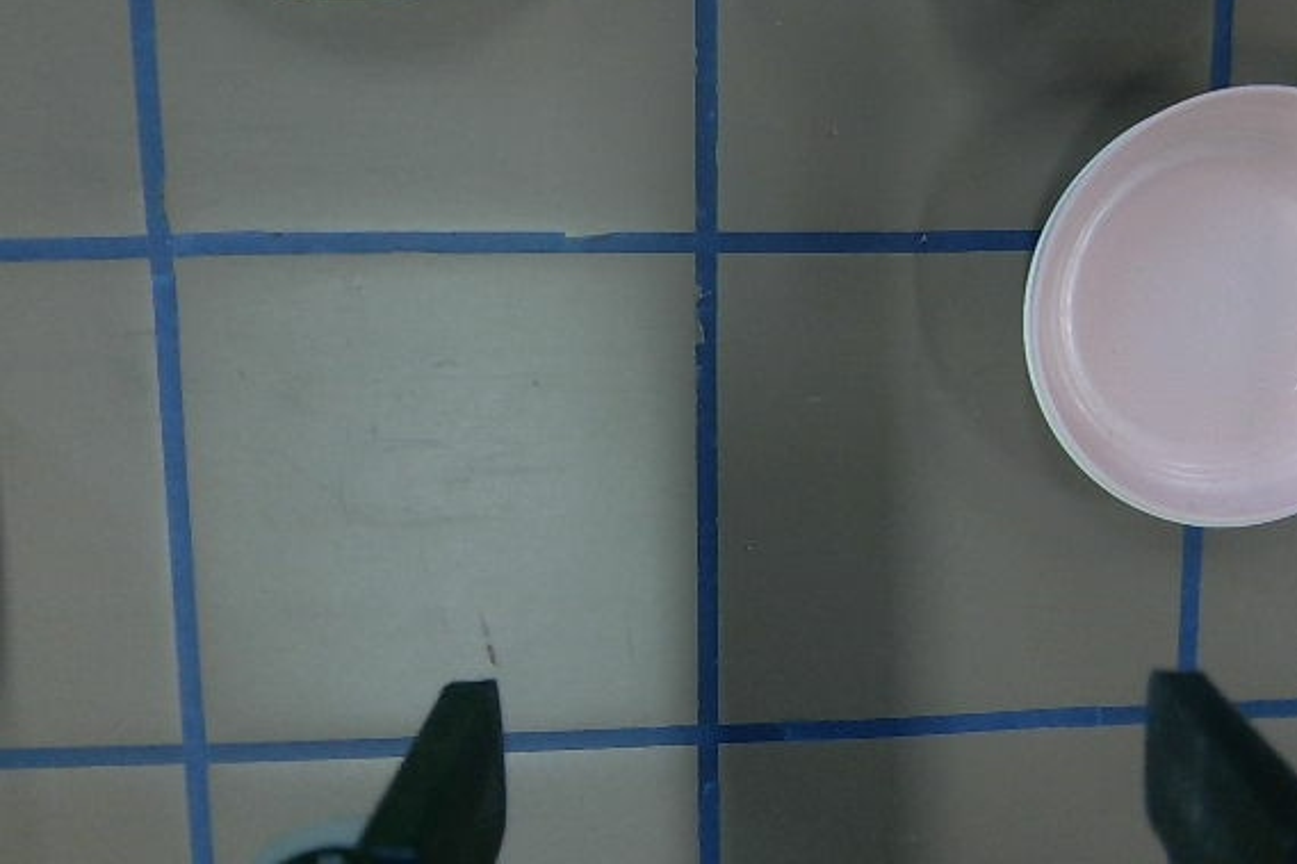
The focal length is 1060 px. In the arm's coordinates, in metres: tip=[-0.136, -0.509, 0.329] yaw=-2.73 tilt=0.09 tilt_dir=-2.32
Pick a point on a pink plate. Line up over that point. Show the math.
Pink plate: pixel (1238, 306)
Going straight down, the gripper lands at: (708, 389)
Gap right in the picture: about 0.254 m
Gap up in the picture: about 0.033 m
Picture right, in the arm's axes = (cos(yaw), sin(yaw)) = (cos(-2.73), sin(-2.73)) = (-0.916, -0.400)
Picture up, in the arm's axes = (-sin(yaw), cos(yaw)) = (0.400, -0.916)
Move = gap right * picture right + gap up * picture up = 0.254 * (-0.916, -0.400) + 0.033 * (0.400, -0.916) = (-0.219, -0.132) m
New position = tip + move = (-0.136, -0.509) + (-0.219, -0.132) = (-0.355, -0.641) m
Distance to move = sqrt((-0.219)^2 + (-0.132)^2) = 0.256 m
Lined up before moving (within 0.02 m)? 0.256 >= 0.02, so no
